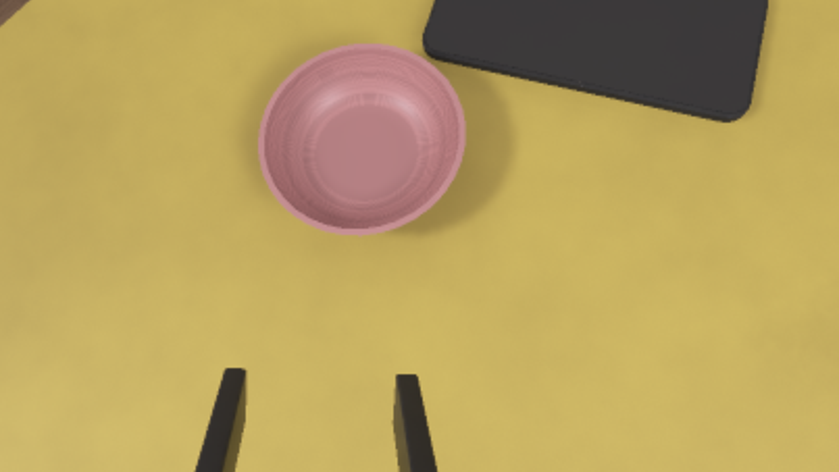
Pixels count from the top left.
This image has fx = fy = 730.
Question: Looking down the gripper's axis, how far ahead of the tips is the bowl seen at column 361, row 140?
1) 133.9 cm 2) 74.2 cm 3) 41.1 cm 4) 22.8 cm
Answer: 4

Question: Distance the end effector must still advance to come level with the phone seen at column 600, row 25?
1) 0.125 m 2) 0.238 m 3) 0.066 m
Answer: 2

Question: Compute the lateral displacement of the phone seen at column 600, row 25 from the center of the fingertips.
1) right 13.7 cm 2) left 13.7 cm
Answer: 1

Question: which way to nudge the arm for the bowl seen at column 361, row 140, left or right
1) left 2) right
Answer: 2

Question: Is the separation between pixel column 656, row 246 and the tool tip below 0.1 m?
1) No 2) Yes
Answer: 1

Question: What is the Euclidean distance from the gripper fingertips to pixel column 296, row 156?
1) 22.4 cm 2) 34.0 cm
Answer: 1

